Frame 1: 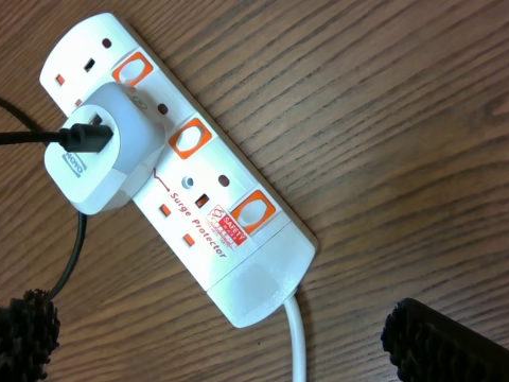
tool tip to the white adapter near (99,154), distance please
11.3 centimetres
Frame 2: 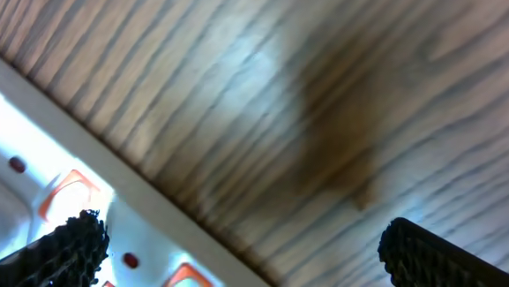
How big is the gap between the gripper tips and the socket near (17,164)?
9.0 centimetres
